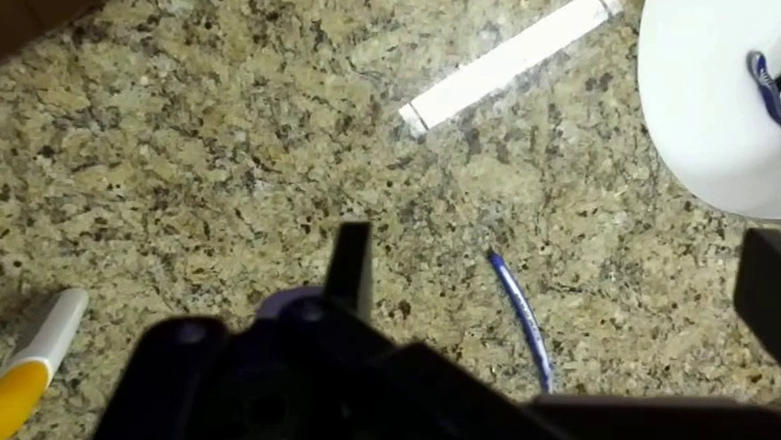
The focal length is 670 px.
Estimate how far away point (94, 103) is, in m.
0.405
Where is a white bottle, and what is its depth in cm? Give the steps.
Position in the image: (53, 329)
Edge pixels: (10, 357), (51, 382)
Size in the image = √((51 - 10)² + (382 - 357)²) = 48 px
Actual size ≈ 2.5 cm
Distance from the camera = focal length · actual size / size in the image = 670 · 2.5 / 48 = 34.9 cm
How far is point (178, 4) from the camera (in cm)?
40.0
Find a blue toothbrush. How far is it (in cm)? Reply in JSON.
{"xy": [527, 321], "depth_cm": 51.5}
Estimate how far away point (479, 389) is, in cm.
8.9
